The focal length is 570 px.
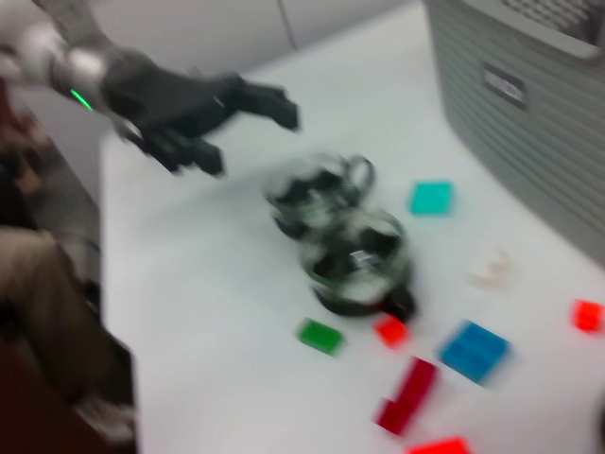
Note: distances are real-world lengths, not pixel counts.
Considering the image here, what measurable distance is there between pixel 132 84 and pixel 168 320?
7.62 inches

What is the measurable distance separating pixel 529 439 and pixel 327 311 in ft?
0.548

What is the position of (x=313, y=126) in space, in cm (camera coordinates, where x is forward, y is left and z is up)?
(65.6, -0.6, 11.8)

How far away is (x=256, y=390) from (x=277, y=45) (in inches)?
24.57

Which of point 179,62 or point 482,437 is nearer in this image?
point 482,437

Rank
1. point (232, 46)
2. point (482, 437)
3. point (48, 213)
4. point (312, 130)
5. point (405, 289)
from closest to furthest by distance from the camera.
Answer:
1. point (482, 437)
2. point (405, 289)
3. point (312, 130)
4. point (232, 46)
5. point (48, 213)

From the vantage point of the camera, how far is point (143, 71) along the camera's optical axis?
1.491 feet

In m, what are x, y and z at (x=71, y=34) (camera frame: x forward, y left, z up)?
(0.478, 0.196, 0.161)

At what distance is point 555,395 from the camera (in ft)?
1.103

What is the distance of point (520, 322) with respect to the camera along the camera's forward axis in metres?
0.379

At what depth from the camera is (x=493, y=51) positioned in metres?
0.391

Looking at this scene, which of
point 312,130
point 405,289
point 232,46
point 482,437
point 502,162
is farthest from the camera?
point 232,46

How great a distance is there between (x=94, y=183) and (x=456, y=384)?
2.600 ft

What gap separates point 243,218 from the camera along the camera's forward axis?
0.563m

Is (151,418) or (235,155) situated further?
(235,155)

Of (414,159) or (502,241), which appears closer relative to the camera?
(502,241)

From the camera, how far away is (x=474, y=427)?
1.104 ft

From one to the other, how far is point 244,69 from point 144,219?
14.89 inches

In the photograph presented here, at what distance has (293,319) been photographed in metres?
0.442

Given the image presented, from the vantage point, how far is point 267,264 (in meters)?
0.500

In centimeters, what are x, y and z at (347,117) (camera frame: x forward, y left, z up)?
(64.7, -4.4, 12.6)

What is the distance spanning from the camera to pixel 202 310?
48.1 centimetres

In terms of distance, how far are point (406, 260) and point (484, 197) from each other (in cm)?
12.5
